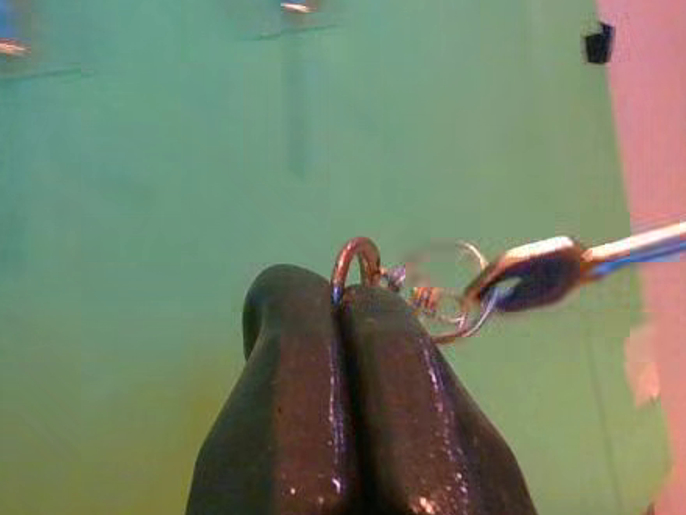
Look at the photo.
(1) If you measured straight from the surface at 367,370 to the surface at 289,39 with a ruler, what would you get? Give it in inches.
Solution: 6.5 inches
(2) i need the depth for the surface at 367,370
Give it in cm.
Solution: 7.1 centimetres
